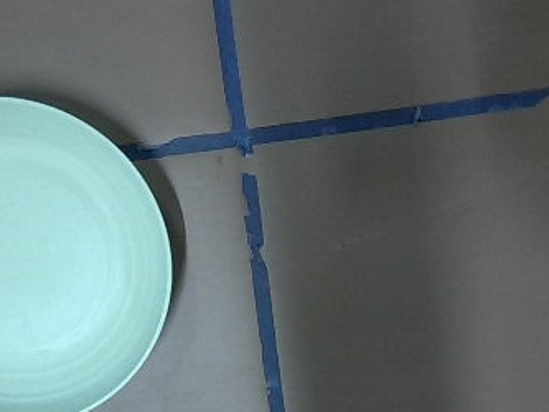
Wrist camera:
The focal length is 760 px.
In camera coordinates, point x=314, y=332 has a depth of 483 millimeters.
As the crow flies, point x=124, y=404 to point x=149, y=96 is 197 millimeters.
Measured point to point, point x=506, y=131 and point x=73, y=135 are 261 millimeters apart.
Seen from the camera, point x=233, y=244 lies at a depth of 476 millimeters.
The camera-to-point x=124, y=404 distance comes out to 483 millimeters.
